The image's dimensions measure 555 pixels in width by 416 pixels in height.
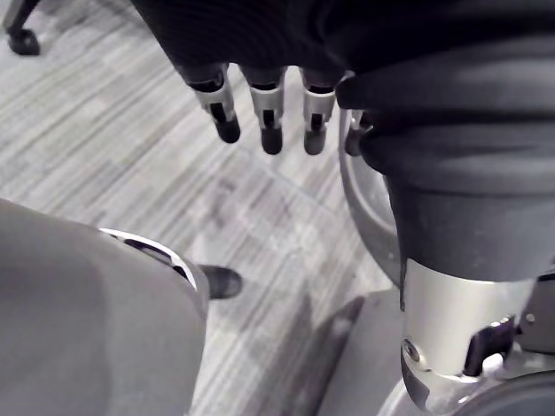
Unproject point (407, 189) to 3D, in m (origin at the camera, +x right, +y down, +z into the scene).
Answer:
(0.030, -0.004, 0.061)

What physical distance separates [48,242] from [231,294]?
45.2 cm

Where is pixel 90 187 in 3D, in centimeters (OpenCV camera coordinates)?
(-39.2, -4.4, 57.7)

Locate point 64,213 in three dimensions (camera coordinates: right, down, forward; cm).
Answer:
(-42.5, 1.2, 54.7)

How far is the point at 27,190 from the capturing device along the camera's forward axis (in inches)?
21.51

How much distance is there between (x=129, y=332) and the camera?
0.15 m

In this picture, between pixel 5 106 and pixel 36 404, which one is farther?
pixel 5 106

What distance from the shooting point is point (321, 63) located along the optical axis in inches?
3.37

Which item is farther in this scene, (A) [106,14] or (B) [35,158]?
(A) [106,14]

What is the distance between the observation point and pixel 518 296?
0.07 meters

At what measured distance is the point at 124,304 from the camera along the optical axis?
0.16m

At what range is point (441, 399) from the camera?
0.360ft

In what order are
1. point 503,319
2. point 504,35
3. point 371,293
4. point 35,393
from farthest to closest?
point 371,293
point 35,393
point 503,319
point 504,35

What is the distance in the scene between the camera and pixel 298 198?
0.68m

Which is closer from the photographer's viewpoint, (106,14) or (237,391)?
(237,391)

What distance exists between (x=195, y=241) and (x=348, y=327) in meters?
0.39

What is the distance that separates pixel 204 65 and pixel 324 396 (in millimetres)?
624

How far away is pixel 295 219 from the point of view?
25.94 inches

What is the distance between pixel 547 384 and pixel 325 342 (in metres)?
0.39

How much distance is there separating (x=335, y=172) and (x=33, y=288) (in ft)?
2.29

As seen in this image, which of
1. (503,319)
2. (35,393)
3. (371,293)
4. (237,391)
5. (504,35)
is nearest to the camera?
(504,35)

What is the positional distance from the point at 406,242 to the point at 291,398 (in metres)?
0.57

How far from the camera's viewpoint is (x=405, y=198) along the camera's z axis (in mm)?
64
